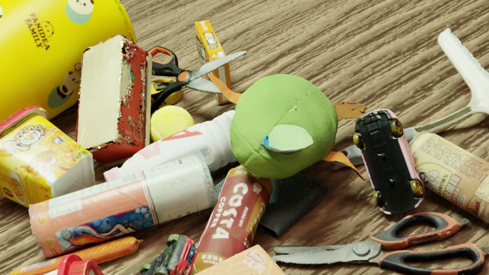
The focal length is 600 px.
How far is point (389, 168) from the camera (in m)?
0.665
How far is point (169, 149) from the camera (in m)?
0.746
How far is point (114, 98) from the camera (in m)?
0.786
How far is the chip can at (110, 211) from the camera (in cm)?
71.3
